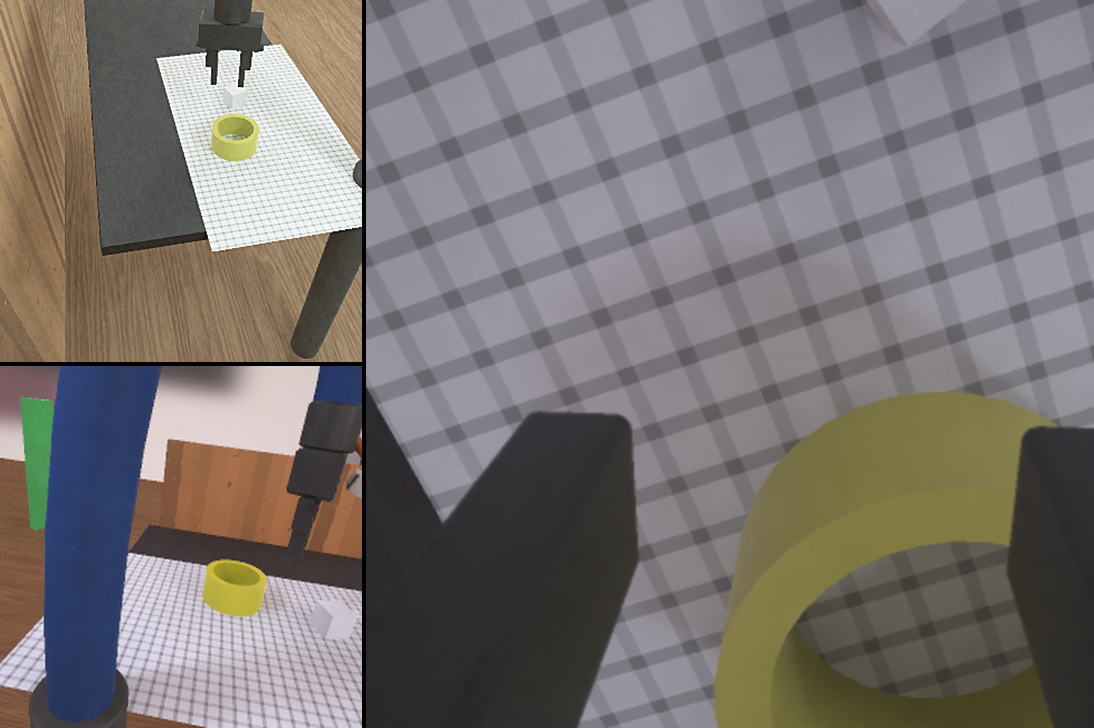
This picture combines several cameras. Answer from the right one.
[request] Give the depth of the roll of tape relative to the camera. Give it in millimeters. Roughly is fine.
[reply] 227 mm.
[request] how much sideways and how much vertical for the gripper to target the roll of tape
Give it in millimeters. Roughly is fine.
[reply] Right: 2 mm; down: 106 mm.
